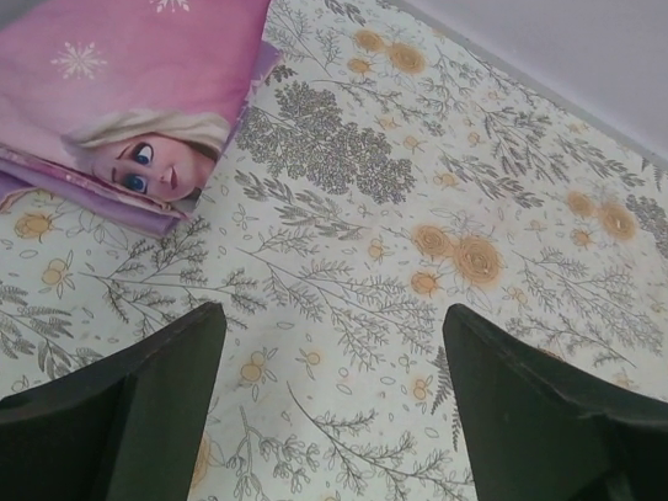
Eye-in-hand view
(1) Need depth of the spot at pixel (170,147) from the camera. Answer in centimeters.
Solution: 33.6
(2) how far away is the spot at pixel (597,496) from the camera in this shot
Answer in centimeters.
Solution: 6.3
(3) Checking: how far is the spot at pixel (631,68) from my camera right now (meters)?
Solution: 0.471
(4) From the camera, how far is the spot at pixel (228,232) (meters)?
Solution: 0.344
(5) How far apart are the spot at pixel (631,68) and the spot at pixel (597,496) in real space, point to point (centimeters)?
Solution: 53.1
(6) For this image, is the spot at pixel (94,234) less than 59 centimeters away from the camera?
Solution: yes
